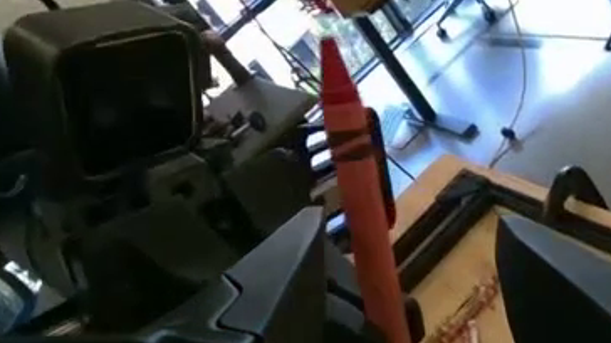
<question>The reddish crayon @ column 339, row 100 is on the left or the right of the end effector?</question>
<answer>Left.</answer>
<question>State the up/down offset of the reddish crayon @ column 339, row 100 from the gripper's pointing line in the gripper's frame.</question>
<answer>Looks like 2.6 centimetres up.</answer>
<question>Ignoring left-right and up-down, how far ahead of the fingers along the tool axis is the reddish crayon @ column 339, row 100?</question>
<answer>0.6 centimetres along the approach axis.</answer>
